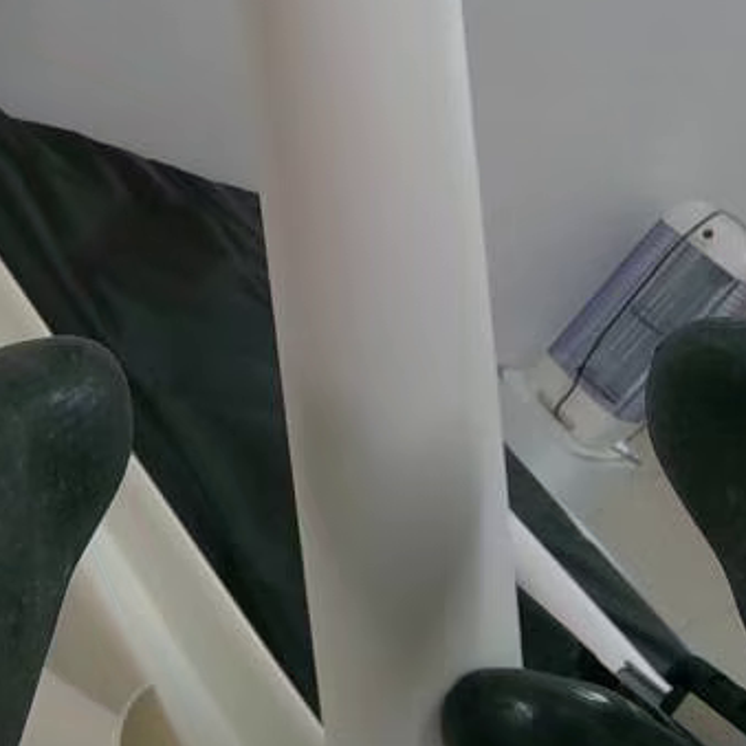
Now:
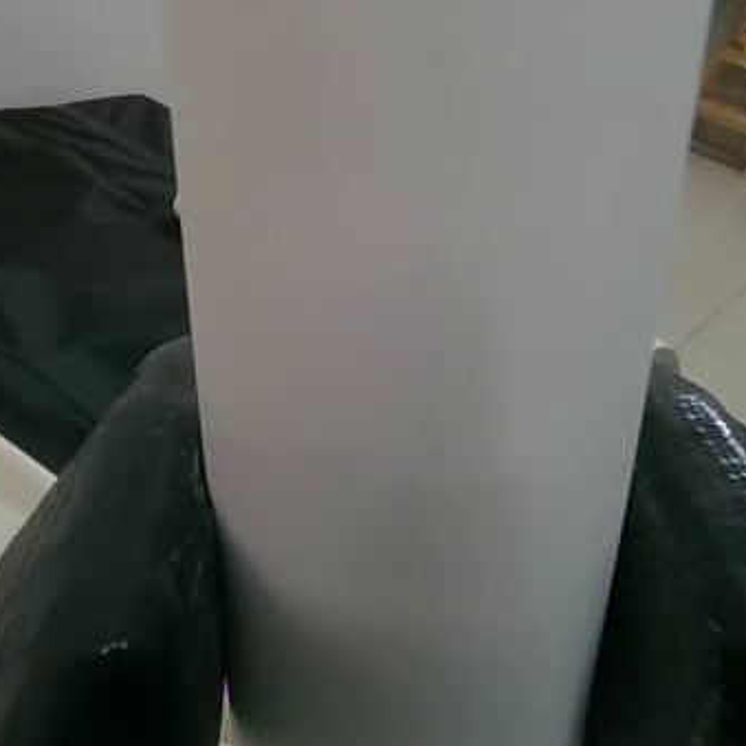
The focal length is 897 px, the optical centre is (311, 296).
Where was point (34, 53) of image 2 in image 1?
[210, 129]
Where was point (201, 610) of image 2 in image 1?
on the gripper
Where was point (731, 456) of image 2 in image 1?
on the gripper
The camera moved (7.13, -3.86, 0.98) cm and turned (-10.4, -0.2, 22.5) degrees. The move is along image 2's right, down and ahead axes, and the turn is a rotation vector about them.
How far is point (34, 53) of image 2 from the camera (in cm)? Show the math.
Match in image 1: (210, 129)
Lens distortion: small
Without the rotation = (210, 129) rotated by (10.4, 0.2, -22.5) degrees = (117, 12)
Shift in x = 117 - 34 = 83 px
Pixels from centre = 117 - 311 = -194 px
Depth = (focal length * move right - pixels from centre * move ahead) / shift = (897 * 7.13 - (-194) * 0.98) / 83 = (6395.61 - (-190.12)) / 83 = 6585.73 / 83 = 79.3 cm
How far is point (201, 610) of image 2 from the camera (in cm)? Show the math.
Match in image 1: it moves with the camera, so can't triangulate
Depth ~ 6.0 cm
